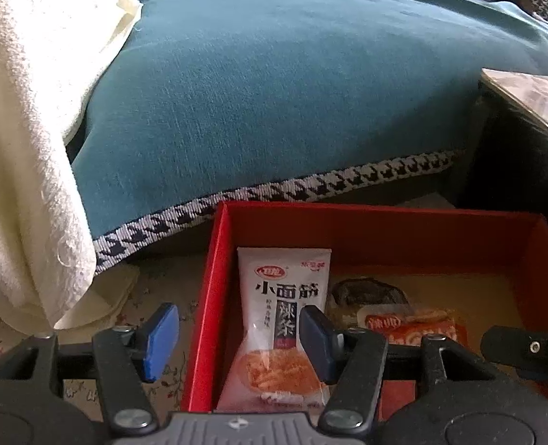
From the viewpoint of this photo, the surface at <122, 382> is 7 cm away.
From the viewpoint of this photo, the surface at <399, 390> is 19 cm away.
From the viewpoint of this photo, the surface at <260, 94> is 23 cm away.
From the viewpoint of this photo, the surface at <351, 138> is 27 cm away.
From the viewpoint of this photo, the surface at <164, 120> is 22 cm away.
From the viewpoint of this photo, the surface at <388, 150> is 29 cm away.
